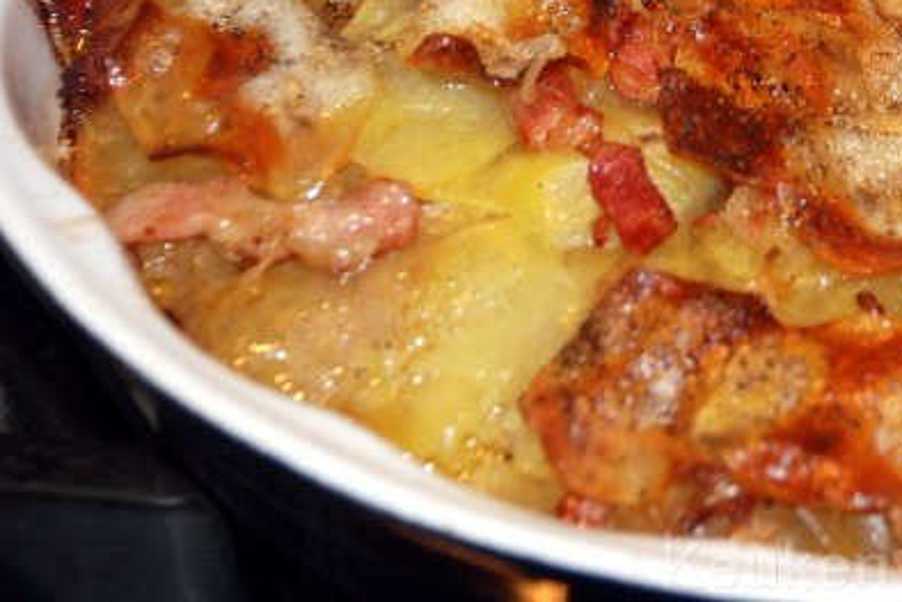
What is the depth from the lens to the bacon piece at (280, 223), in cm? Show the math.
Edge pixels: (108, 225), (418, 225)
Physical size across the view: about 4.2 cm
Size in the image = 418 - 108 = 310 px
Focal length: about 4730 px
Depth = focal length * physical size / size in the image = 4730 * 4.2 / 310 = 64.1 cm
